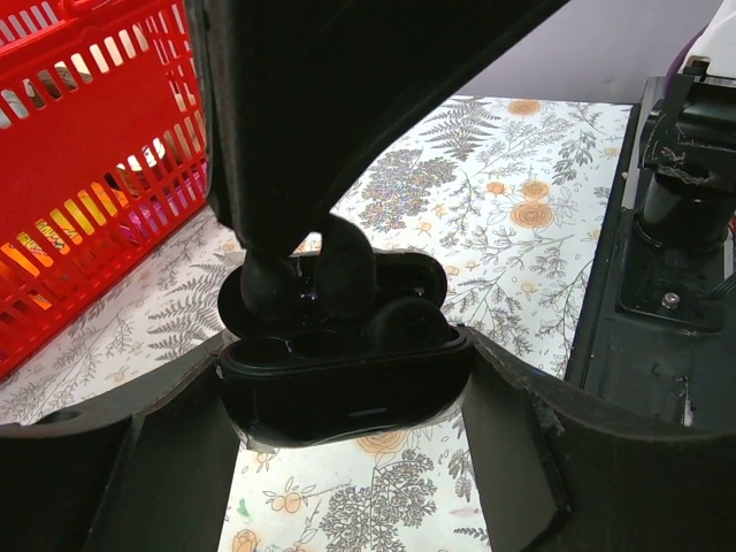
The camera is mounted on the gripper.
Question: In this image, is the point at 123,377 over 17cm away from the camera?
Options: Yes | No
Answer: Yes

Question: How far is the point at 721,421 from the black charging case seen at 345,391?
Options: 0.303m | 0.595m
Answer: 0.303m

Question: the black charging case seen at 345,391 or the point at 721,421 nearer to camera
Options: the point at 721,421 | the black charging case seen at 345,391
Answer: the black charging case seen at 345,391

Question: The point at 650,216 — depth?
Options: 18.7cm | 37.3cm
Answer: 37.3cm

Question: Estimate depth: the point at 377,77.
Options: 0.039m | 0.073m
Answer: 0.073m

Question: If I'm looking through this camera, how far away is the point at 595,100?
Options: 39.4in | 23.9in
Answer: 23.9in

